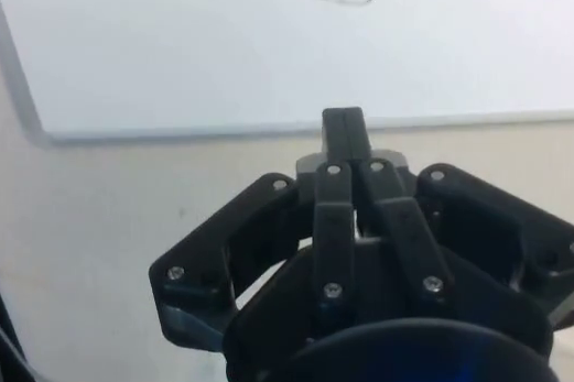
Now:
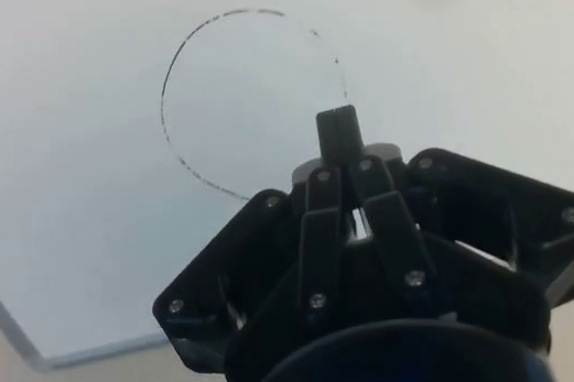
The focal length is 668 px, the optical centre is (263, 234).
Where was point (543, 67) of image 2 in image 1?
out of view
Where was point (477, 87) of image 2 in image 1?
out of view
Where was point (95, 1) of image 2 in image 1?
out of view
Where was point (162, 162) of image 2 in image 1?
out of view
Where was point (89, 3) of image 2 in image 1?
out of view
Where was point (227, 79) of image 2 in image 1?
out of view
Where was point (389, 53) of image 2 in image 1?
out of view
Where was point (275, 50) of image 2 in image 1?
out of view
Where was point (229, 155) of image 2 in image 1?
out of view
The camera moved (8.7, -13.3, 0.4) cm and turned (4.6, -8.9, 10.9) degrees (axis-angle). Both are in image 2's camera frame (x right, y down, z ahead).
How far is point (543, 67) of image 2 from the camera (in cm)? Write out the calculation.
In image 1: out of view, so can't triangulate
Estimated depth: about 45.0 cm
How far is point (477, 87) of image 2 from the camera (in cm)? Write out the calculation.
In image 1: out of view, so can't triangulate
Estimated depth: about 45.9 cm
